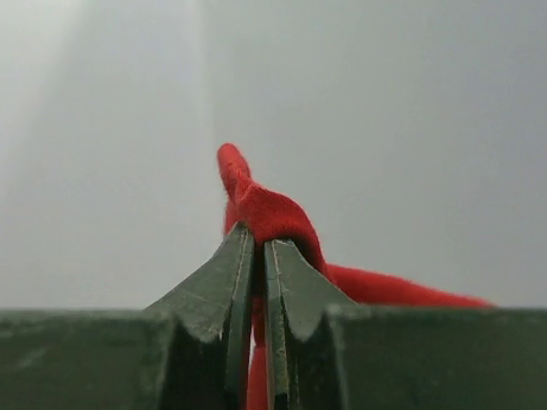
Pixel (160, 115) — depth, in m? It's about 0.93 m away.
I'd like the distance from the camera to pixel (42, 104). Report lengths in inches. Depth: 30 in.
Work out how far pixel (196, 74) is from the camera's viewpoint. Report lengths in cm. Pixel (196, 74) sits about 97 cm away.
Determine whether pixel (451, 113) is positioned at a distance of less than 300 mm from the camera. no
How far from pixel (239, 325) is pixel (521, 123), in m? approx 0.55 m
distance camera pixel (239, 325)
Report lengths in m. I'd estimate 0.09 m.
